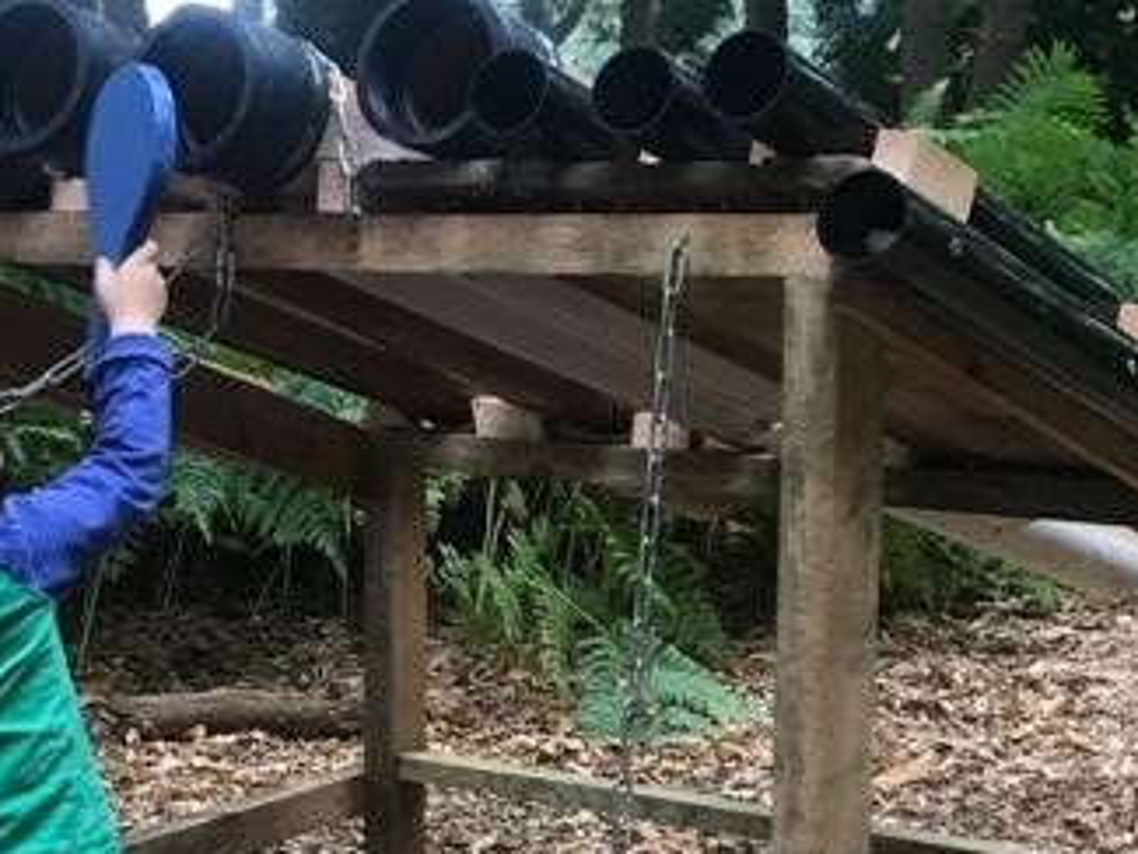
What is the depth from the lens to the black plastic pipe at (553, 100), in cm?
305.9
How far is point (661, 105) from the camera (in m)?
2.939
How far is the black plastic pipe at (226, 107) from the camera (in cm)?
320.5
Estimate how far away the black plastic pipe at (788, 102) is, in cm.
288.9
